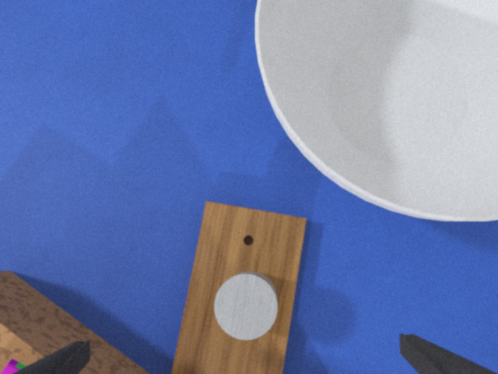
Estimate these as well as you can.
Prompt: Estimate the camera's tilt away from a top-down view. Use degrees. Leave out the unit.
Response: 11

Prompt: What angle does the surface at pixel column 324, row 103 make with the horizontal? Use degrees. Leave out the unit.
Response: 46

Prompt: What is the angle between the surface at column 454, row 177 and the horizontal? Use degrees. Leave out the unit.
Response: 51

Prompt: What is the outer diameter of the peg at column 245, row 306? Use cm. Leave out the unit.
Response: 2.5

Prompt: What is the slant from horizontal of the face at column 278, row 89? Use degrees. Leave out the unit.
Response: 67

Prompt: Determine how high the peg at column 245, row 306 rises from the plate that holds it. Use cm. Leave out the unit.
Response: 2.9

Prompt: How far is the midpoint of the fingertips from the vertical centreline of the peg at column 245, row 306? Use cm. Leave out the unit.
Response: 0.9

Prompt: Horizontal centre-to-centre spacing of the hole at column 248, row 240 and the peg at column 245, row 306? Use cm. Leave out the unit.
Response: 2.7

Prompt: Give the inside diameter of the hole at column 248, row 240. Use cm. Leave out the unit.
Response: 0.5

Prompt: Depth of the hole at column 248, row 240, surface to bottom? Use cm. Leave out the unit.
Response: 0.9

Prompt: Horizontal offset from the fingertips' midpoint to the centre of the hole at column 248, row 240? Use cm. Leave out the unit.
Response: 3.6

